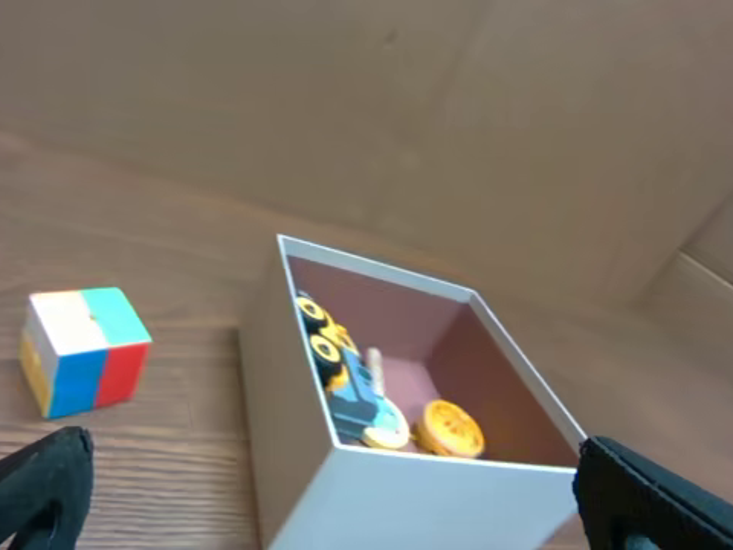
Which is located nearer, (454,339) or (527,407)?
(527,407)

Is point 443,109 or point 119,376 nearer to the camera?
point 119,376

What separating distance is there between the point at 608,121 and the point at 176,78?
1.997ft

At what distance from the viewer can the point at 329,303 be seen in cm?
41.1

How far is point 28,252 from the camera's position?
35.2 cm

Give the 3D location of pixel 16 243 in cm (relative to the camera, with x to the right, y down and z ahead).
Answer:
(-26.2, -2.3, 35.2)

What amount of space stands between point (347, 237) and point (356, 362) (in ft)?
1.091

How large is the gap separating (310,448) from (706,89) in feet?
2.800

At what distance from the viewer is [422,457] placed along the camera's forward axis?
0.770ft

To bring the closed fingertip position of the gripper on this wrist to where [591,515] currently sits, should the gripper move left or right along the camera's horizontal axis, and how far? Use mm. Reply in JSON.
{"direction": "right", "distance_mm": 48}

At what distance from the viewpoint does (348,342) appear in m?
0.362

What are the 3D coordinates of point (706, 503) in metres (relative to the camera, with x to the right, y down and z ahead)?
(0.046, 0.031, 0.069)

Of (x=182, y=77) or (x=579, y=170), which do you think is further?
(x=579, y=170)

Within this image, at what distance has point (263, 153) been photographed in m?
0.595

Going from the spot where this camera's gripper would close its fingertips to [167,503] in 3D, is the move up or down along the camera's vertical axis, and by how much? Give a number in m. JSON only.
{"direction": "down", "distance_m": 0.085}

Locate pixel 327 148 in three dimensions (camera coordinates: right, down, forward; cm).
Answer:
(-5.0, -15.8, 62.3)

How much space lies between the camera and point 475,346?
1.398 ft

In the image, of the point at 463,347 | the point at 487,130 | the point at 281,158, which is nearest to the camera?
the point at 463,347

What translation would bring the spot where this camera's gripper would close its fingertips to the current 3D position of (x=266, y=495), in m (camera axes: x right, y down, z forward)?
(-0.048, 0.086, 0.171)

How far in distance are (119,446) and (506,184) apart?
25.29 inches

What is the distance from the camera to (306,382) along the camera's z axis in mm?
251

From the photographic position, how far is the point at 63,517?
0.269ft

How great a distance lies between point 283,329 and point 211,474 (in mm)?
92

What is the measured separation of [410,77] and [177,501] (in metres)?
0.528

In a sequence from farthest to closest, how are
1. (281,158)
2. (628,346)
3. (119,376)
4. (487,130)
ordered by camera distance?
(628,346)
(487,130)
(281,158)
(119,376)

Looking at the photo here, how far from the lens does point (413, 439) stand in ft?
1.259

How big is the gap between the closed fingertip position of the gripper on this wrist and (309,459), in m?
0.146
